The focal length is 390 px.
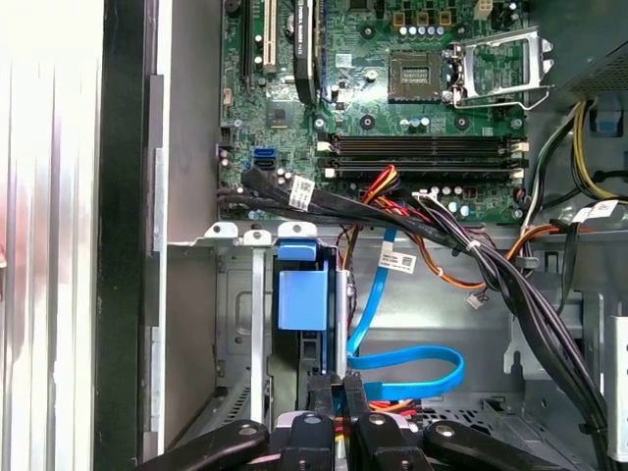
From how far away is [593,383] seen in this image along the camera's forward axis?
19.5cm

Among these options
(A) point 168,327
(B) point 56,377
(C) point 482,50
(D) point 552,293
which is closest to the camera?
(A) point 168,327

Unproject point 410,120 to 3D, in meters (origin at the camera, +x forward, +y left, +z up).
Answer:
(0.312, -0.079, 0.096)

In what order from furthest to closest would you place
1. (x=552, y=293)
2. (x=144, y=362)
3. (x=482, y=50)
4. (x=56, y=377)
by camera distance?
(x=56, y=377)
(x=482, y=50)
(x=552, y=293)
(x=144, y=362)

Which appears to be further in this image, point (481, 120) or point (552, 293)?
point (481, 120)

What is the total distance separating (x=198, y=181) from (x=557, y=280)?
0.248 meters

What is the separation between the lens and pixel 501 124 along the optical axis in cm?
30.8

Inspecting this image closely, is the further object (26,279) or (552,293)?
(26,279)

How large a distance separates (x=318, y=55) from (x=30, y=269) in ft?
1.004

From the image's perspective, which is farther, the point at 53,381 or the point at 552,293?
the point at 53,381

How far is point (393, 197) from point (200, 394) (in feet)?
0.660

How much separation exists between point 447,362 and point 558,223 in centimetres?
13.9

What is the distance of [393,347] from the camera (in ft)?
1.066

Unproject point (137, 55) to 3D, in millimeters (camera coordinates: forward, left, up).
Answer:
(161, 73, 77)

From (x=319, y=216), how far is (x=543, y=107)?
0.210 meters

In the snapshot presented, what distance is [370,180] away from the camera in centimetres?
30.6

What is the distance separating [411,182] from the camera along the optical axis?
0.309 meters

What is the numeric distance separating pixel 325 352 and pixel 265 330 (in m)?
0.029

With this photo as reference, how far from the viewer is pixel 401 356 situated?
234 mm

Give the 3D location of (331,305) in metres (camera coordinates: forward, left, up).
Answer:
(0.182, -0.009, -0.031)

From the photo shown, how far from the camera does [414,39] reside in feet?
1.023

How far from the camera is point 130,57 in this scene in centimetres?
16.1

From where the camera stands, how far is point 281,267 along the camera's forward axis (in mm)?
175
